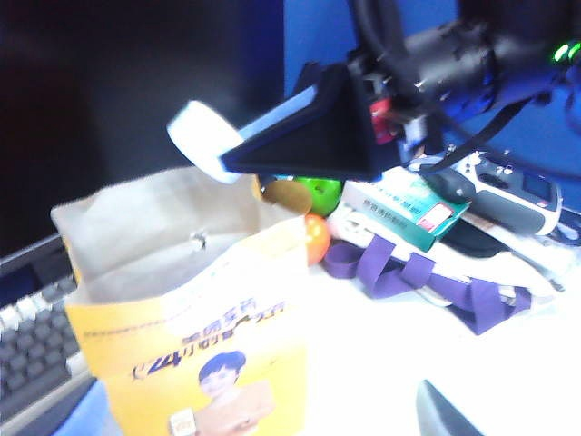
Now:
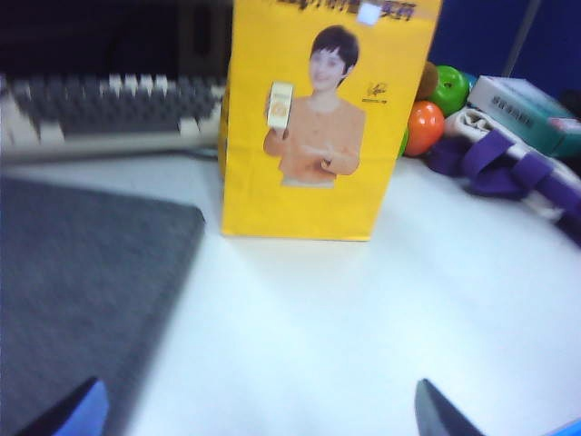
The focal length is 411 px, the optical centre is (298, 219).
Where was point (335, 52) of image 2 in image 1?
[222, 369]
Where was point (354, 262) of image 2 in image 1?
out of view
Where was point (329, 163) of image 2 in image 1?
[247, 421]
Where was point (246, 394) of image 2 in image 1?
out of view
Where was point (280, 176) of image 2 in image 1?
out of view
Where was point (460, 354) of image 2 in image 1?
out of view
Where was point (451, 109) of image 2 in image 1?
[329, 209]
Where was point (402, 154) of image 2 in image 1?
hidden
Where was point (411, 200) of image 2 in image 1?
[325, 339]
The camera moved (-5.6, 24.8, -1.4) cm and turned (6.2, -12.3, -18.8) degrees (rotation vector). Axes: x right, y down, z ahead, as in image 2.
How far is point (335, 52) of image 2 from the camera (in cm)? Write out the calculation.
Same point in image 1: (222, 369)
Lens distortion: small
With the camera's turn undone = (222, 369) rotated by (-6.2, 12.3, 18.8) degrees = (256, 397)
Shift in y = 397 - 52 = 345 px
Pixels from centre = 397 - 219 = 178 px
Depth = (focal length · move down - pixels from centre · move ahead) / shift = (411 · 24.8 - 178 · (-1.4)) / 345 = (10192.8 - (-249.2)) / 345 = 10442 / 345 = 30.3 cm
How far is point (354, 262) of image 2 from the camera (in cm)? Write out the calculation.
Same point in image 1: out of view, so can't triangulate
Depth by eye ≈ 38.3 cm
